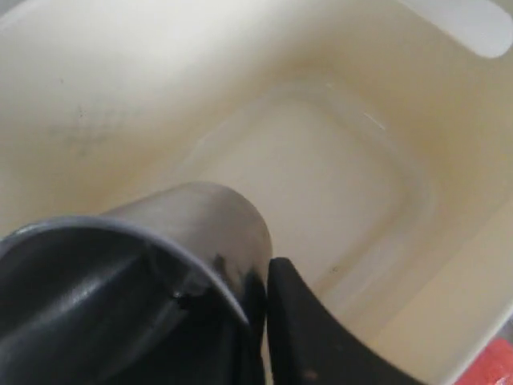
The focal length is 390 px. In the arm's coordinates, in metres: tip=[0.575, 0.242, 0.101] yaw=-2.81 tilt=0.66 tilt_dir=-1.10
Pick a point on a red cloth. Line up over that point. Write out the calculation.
Red cloth: pixel (482, 373)
Spot straight below the gripper: (274, 293)
Offset right in the image ≈ 0.090 m
Offset up in the image ≈ -0.032 m
Image right, in the arm's axes = (cos(yaw), sin(yaw)) = (cos(-2.81), sin(-2.81)) = (-0.946, -0.326)
Image up, in the arm's axes = (-sin(yaw), cos(yaw)) = (0.326, -0.946)
Move = offset right · image right + offset up · image up = 0.090 · (-0.946, -0.326) + (-0.032) · (0.326, -0.946) = (-0.096, 0.001) m
New position = tip + move = (0.575, 0.242) + (-0.096, 0.001) = (0.479, 0.243) m
Length of the move = √((-0.096)² + 0.001²) = 0.096 m
Lined up to begin with (within 0.02 m)? 0.096 ≥ 0.02, so no
